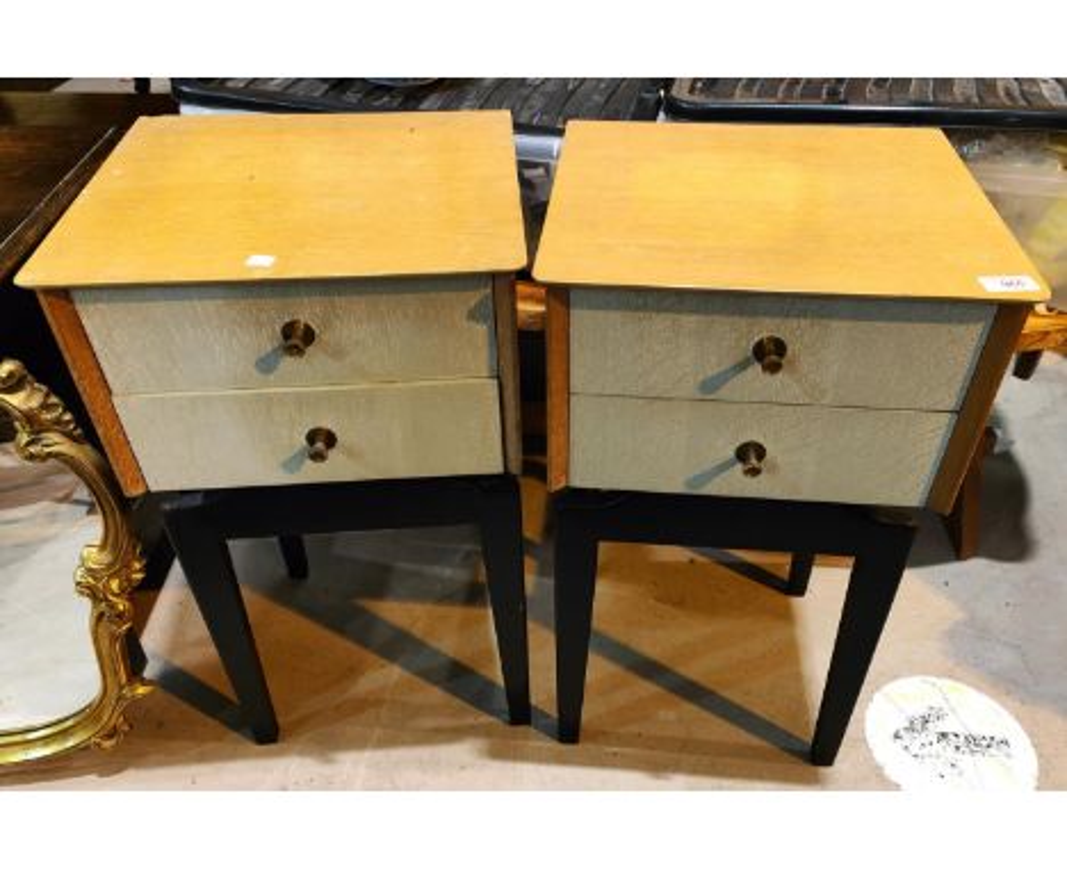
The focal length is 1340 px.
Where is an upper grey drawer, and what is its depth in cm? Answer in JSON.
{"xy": [808, 334], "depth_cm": 119.8}
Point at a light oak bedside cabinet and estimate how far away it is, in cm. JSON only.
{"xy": [767, 356], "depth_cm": 120.5}
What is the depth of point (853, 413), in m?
1.246
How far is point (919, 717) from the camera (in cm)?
163.7
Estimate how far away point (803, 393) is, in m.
1.239
